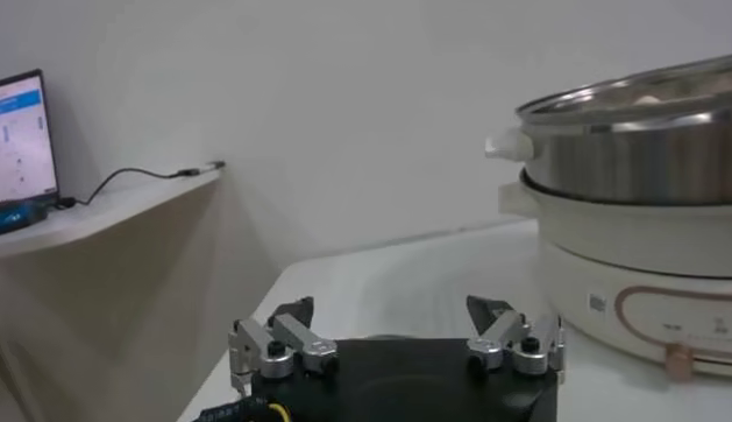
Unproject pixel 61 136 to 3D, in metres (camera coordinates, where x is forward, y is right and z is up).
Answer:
(0.763, -0.608, 0.147)

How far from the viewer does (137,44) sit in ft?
2.264

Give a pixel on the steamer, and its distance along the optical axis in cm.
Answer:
[647, 118], 25.4 cm

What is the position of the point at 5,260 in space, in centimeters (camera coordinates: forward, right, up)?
(87.0, -81.8, -11.2)

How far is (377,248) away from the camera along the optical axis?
0.730m

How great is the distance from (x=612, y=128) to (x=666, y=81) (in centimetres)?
26.3

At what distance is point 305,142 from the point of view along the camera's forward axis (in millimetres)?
696

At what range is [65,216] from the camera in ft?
1.723

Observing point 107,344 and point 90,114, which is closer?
point 90,114

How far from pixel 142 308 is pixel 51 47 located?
54.6 cm

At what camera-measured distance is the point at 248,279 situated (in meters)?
0.795

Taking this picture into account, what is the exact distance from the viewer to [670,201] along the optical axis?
0.854ft

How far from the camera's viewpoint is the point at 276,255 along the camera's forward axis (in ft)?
2.529

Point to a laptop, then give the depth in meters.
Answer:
(21, 140), 0.711 meters

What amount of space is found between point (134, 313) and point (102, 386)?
25.0cm

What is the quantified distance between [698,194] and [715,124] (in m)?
0.046

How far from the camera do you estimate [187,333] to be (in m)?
0.857

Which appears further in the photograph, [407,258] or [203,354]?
[203,354]

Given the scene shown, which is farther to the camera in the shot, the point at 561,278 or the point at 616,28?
the point at 616,28
